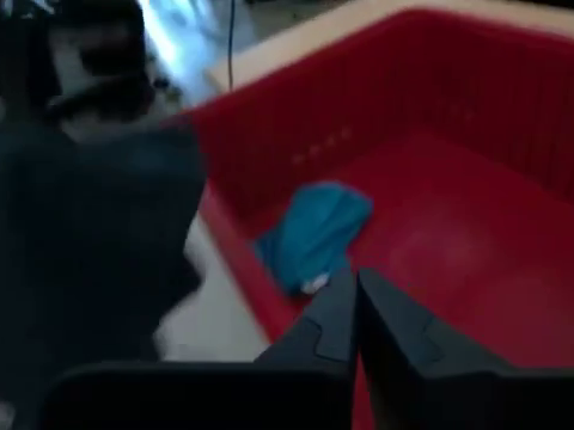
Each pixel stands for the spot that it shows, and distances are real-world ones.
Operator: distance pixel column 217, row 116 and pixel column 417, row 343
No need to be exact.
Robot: approximately 42 centimeters
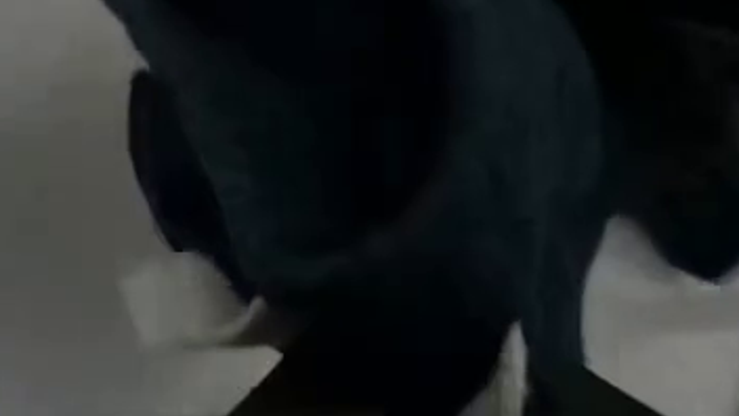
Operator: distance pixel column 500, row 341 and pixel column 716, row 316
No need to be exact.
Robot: approximately 49 centimeters
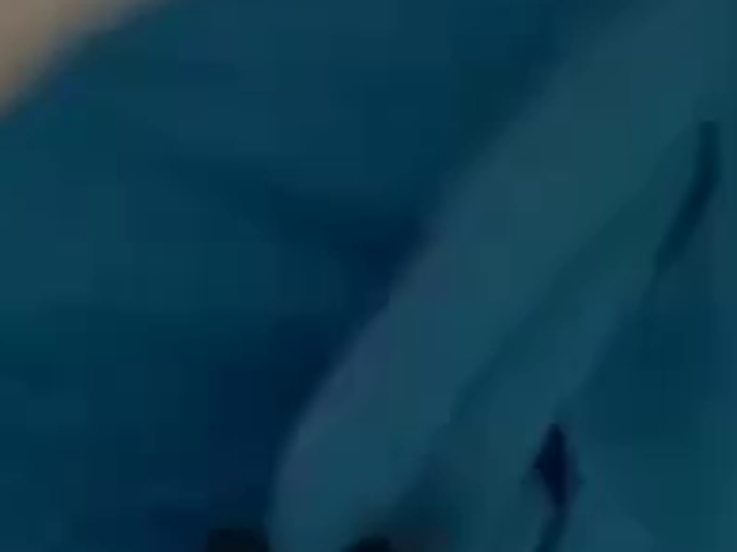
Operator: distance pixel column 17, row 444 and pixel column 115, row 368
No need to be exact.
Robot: approximately 2 centimeters
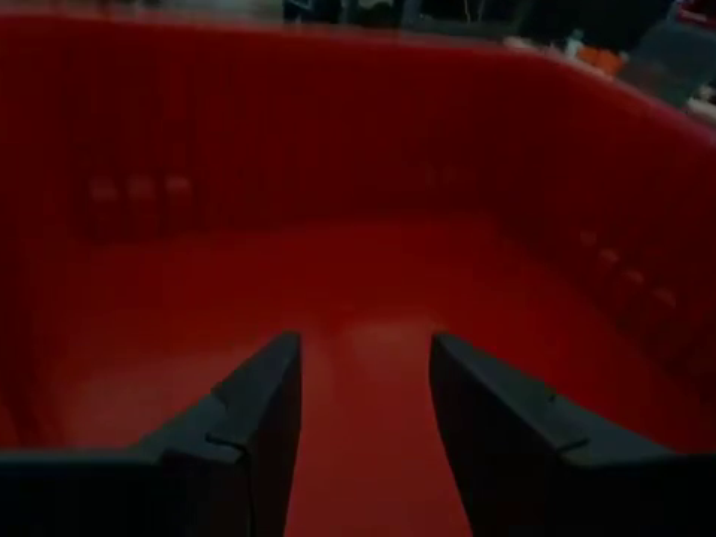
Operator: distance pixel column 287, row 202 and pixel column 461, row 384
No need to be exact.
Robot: approximately 23 centimeters
